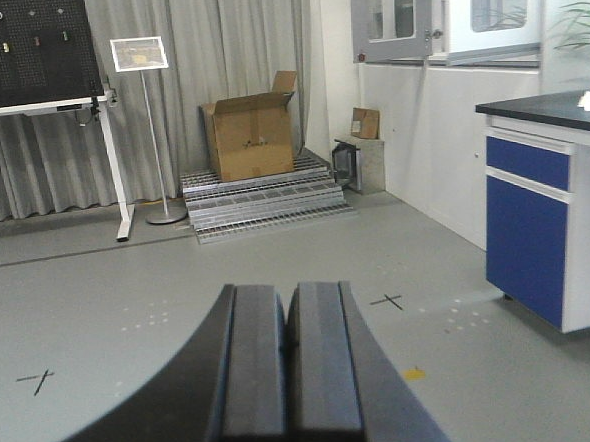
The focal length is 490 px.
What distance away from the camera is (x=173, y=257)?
2621 millimetres

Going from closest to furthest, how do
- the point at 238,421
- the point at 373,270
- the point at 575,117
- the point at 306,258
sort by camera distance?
the point at 238,421 → the point at 575,117 → the point at 373,270 → the point at 306,258

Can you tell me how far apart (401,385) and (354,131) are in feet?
11.133

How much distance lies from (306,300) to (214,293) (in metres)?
2.147

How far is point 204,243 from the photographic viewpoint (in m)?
2.763

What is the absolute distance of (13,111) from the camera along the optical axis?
8.445 feet

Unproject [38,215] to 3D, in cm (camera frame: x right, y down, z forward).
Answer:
(-178.8, -4.0, 343.5)

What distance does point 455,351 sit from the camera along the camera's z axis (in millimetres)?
1696

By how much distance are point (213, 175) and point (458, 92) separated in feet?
5.569

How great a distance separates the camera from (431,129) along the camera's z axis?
2668 mm

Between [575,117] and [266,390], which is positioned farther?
[575,117]

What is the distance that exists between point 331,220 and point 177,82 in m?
1.523

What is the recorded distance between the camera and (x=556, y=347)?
1672 mm

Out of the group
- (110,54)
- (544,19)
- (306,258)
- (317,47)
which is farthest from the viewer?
(317,47)

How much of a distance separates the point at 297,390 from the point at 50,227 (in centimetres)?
355.4

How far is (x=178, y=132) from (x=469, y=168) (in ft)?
6.821

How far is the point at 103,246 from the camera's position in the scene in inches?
112.63

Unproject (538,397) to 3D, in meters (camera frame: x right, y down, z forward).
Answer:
(0.696, 0.503, 1.467)

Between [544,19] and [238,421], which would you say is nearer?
[238,421]

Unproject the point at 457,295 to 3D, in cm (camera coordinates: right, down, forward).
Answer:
(65.4, 29.8, 203.2)

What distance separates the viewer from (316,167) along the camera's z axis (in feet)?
10.872

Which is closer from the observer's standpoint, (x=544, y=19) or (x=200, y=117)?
(x=544, y=19)

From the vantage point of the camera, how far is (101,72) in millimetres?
3047
